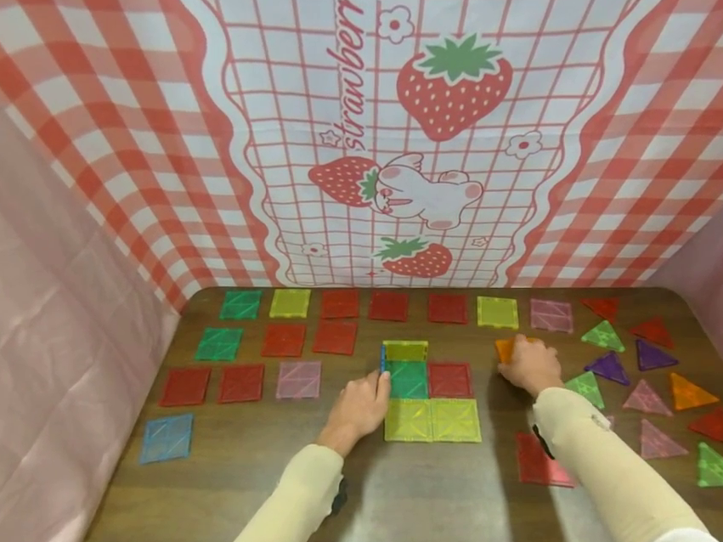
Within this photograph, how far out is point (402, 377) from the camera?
717 mm

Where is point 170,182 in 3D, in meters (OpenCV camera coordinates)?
(-0.290, -0.149, 0.628)

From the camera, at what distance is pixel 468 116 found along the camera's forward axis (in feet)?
1.596

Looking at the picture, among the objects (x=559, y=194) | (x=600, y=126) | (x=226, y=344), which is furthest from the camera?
(x=226, y=344)

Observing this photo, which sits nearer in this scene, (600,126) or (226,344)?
(600,126)

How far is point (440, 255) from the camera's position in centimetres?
74.8

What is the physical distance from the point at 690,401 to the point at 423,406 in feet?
1.407

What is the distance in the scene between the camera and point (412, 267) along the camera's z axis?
2.599 feet

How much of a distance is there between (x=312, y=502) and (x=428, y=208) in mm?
454

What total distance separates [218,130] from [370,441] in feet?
1.792

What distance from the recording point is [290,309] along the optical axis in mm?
833

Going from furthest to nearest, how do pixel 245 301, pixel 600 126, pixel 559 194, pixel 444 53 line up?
pixel 245 301 > pixel 559 194 > pixel 600 126 > pixel 444 53

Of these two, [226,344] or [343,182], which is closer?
[343,182]

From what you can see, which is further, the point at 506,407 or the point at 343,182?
the point at 506,407

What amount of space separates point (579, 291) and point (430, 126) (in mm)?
536

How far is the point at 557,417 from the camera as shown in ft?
1.663

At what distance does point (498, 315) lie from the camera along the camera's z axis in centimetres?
79.3

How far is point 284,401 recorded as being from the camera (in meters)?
0.699

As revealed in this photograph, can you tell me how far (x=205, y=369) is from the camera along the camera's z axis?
74.4cm

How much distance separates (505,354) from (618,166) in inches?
14.92

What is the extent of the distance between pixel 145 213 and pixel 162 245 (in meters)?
0.083

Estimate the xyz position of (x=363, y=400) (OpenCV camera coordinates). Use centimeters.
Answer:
(0.3, 20.4, 58.9)

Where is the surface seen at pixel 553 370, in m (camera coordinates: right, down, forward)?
(0.283, 0.162, 0.606)
